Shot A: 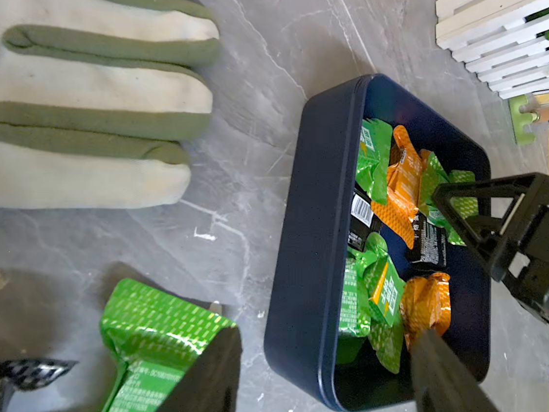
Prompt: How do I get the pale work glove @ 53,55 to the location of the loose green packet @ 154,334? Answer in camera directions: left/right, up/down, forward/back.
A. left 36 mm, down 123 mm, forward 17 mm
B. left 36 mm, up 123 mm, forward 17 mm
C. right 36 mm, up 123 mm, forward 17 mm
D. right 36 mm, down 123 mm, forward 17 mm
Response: D

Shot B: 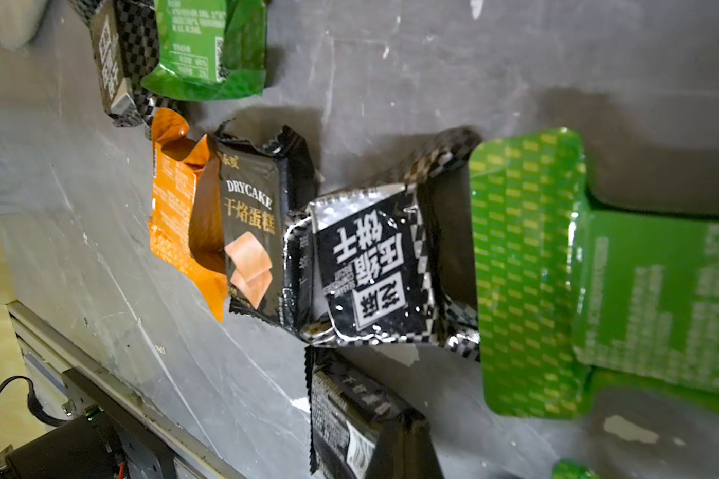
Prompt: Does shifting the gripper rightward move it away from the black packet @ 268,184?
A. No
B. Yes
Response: B

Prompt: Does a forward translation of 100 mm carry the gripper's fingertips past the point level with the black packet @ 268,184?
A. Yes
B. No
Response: A

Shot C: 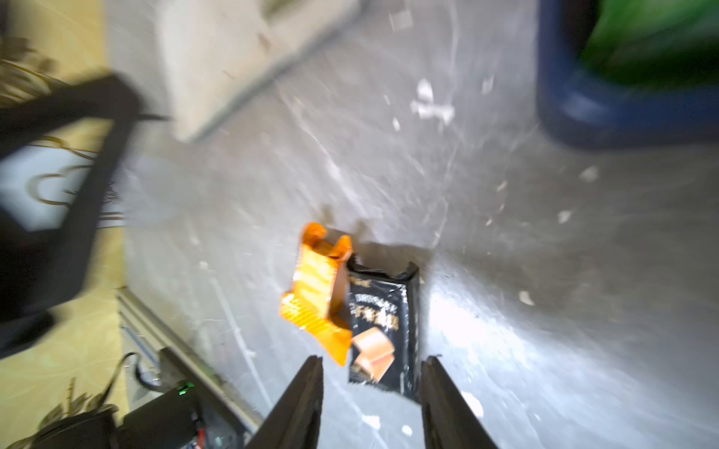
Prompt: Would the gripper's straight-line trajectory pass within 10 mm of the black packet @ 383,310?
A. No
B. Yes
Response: A

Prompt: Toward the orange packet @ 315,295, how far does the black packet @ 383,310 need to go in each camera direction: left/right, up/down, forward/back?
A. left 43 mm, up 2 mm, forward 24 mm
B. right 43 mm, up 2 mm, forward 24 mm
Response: A

